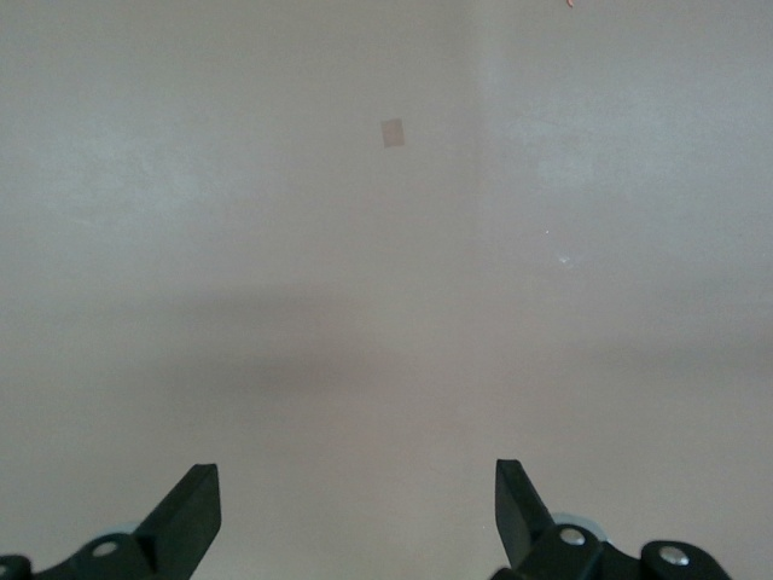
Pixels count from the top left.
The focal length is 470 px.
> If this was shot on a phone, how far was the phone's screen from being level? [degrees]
11°.
